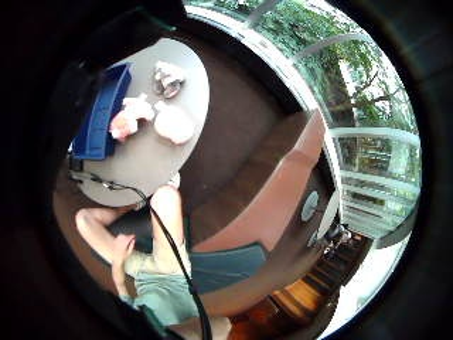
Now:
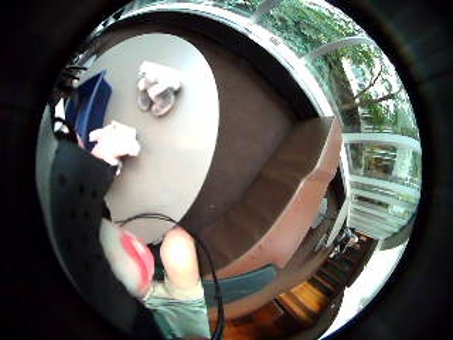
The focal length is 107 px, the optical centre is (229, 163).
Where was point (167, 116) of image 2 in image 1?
[173, 99]
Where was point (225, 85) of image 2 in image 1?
[221, 83]
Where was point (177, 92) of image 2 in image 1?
[182, 83]
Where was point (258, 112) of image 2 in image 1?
[248, 107]
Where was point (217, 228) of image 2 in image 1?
[207, 208]
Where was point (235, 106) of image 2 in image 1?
[228, 101]
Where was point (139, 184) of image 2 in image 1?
[147, 144]
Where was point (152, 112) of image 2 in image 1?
[163, 95]
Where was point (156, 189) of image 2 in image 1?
[160, 148]
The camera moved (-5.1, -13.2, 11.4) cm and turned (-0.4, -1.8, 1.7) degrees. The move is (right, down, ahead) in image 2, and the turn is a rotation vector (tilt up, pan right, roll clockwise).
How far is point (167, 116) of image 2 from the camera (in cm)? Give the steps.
Match in image 1: (173, 99)
Lens distortion: too large to triangulate
Depth by eye ≈ 26.1 cm
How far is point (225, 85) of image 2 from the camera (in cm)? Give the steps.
Match in image 1: (221, 83)
Lens distortion: too large to triangulate
Depth by eye ≈ 75.1 cm
